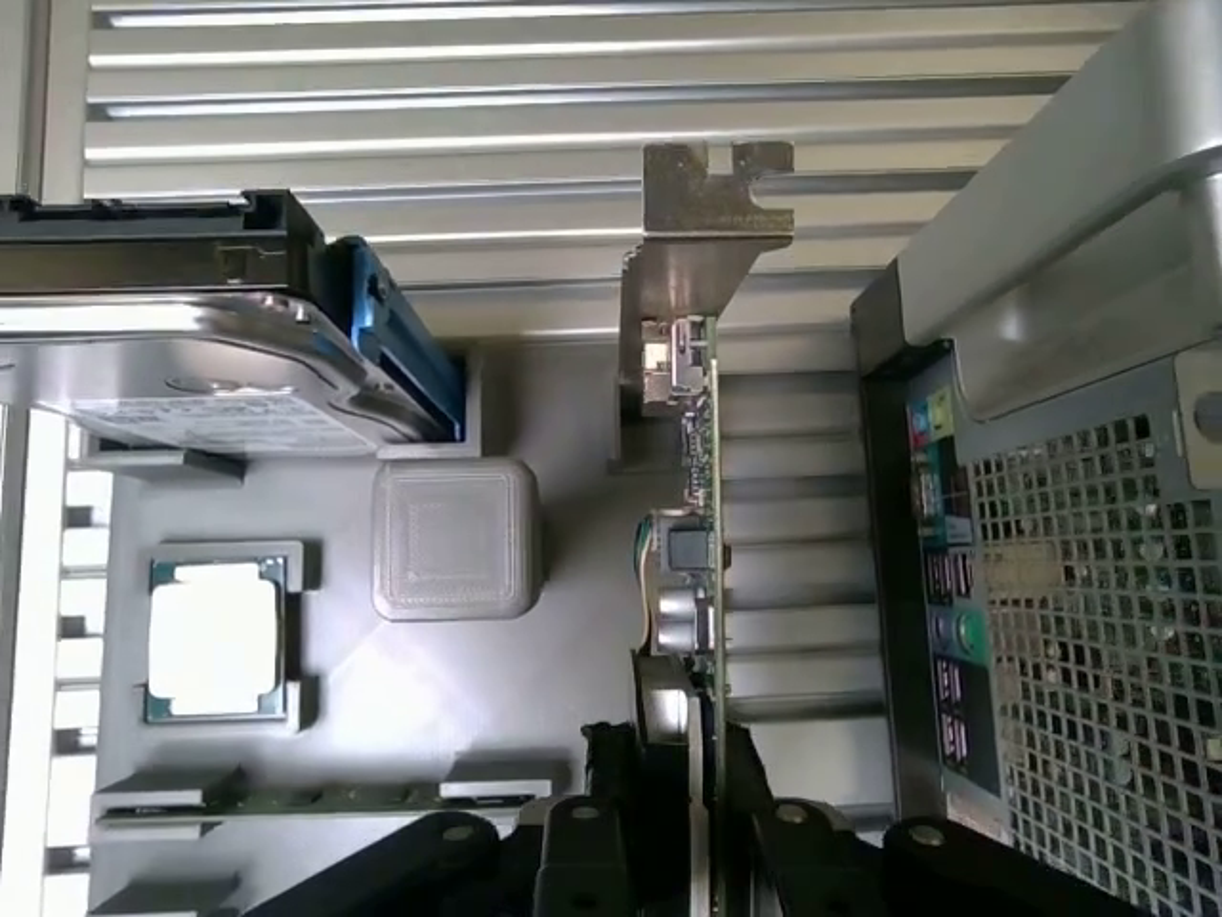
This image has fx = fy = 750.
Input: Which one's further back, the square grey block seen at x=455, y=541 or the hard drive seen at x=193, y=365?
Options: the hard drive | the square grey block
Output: the hard drive
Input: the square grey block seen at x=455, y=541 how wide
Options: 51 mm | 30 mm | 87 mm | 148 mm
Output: 30 mm
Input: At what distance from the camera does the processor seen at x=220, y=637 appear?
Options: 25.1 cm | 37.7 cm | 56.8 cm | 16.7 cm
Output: 25.1 cm
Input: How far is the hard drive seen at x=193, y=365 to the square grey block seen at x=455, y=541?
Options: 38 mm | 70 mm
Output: 70 mm
